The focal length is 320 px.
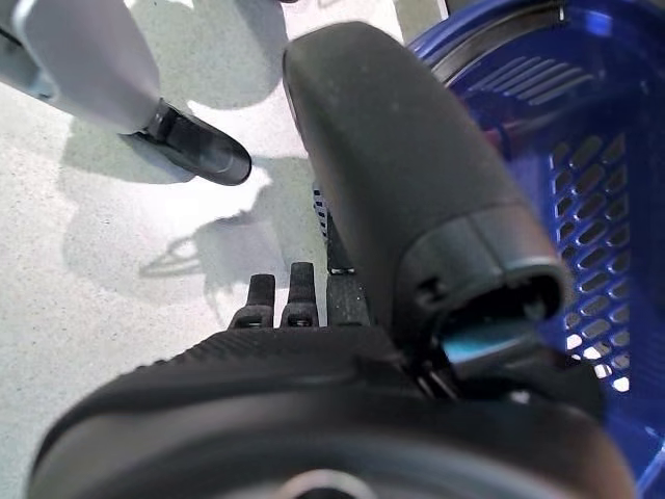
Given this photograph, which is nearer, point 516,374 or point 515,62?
point 516,374

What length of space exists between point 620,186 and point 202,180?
47.5 centimetres

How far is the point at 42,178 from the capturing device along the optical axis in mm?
410

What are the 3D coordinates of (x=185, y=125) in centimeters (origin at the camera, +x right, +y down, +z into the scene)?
(-17.3, -14.4, 38.9)

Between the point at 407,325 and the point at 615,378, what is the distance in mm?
415

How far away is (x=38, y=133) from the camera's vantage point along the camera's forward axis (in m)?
0.404

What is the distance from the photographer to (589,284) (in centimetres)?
33.6

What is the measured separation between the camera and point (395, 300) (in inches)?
2.40

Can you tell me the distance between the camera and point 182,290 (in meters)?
0.466

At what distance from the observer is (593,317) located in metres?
0.339

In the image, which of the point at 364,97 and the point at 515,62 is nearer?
the point at 364,97

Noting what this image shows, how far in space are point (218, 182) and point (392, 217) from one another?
0.426 metres

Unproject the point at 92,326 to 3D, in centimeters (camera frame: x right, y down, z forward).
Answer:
(-32.8, 11.8, 44.6)

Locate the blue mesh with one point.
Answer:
(596, 261)

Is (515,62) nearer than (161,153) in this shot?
Yes

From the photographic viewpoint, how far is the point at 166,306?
0.464m

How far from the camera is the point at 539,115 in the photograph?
296mm

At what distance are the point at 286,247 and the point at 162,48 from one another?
31.2cm
